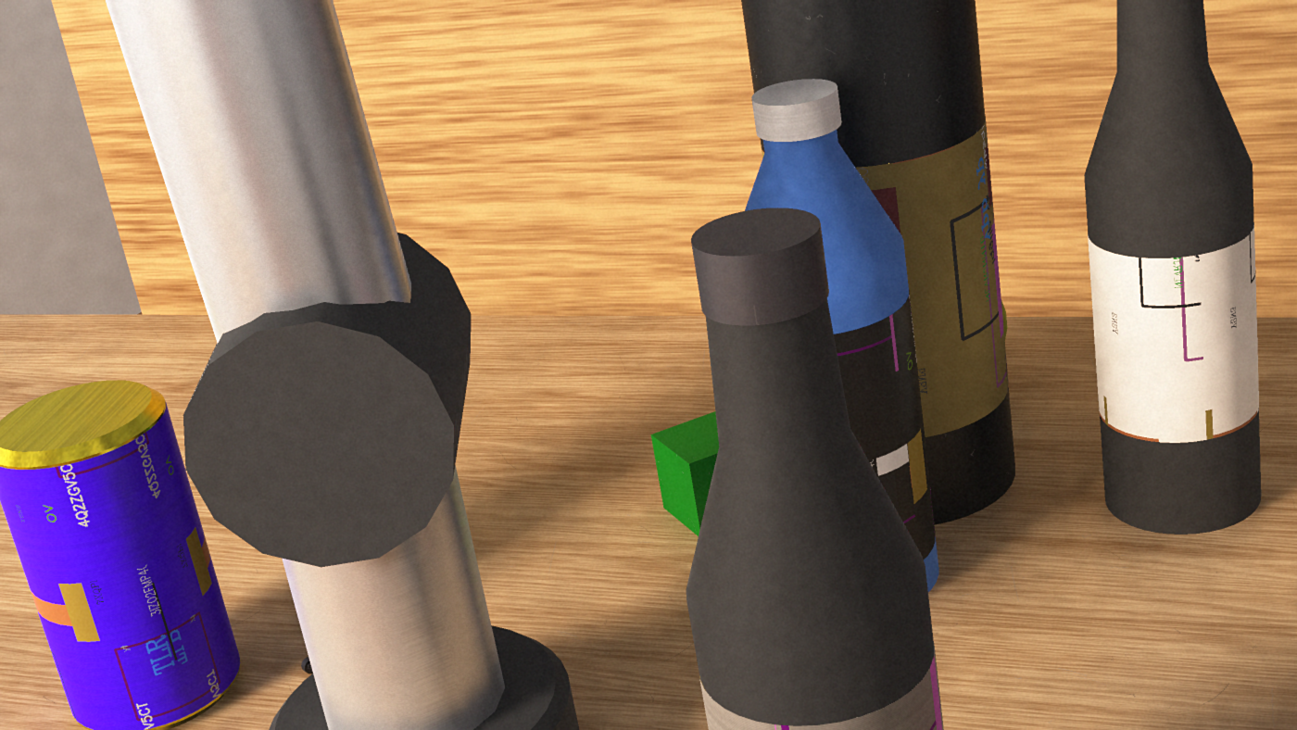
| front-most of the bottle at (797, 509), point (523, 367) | The bottle at (797, 509). |
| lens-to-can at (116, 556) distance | 668 millimetres. |
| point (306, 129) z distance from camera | 524 millimetres. |
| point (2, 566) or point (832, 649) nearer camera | Point (832, 649). |
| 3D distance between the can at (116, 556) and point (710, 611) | 301 millimetres. |
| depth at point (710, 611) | 450 millimetres. |
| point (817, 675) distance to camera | 440 millimetres. |
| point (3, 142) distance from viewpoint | 3184 millimetres. |
